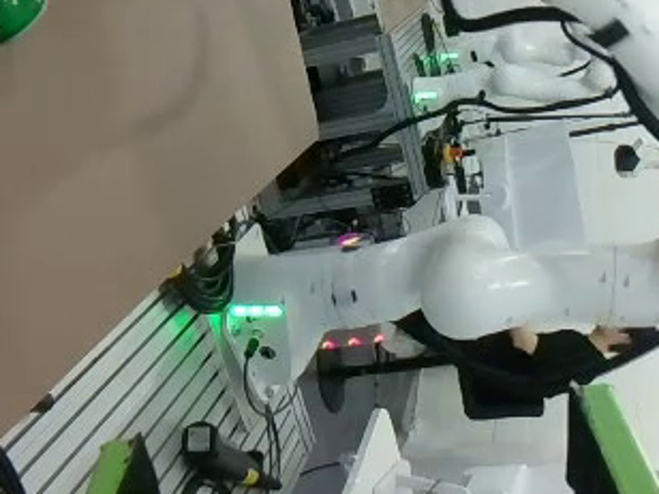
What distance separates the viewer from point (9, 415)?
0.535 m

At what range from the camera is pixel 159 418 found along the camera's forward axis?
912 mm

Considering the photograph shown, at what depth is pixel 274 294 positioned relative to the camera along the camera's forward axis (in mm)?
1076

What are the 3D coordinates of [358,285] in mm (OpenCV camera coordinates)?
(40, 54, 1081)

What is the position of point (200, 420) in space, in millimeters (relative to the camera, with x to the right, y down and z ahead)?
(-170, 230, 999)

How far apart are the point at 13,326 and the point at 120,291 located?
0.572ft

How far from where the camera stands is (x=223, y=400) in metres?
1.070

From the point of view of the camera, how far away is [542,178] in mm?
2992

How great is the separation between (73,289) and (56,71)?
198 millimetres

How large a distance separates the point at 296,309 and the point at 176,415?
23.6 centimetres

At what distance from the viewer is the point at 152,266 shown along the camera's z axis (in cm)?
81.0

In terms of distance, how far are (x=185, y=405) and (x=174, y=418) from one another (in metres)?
0.034

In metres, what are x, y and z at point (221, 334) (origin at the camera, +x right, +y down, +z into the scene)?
(-0.150, 0.123, 1.072)

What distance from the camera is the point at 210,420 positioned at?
3.384 feet

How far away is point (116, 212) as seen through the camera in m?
0.753

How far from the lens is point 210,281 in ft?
3.299
